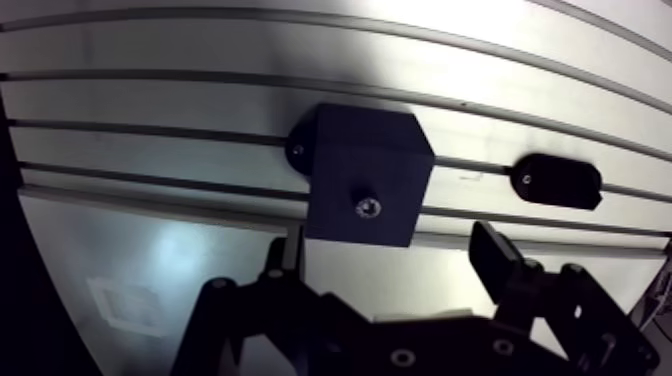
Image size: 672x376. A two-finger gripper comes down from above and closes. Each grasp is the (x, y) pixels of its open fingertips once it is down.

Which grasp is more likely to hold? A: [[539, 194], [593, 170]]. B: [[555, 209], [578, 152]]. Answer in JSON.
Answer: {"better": "B", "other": "slips"}

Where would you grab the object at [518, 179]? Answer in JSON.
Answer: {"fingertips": [[551, 211], [575, 151]]}

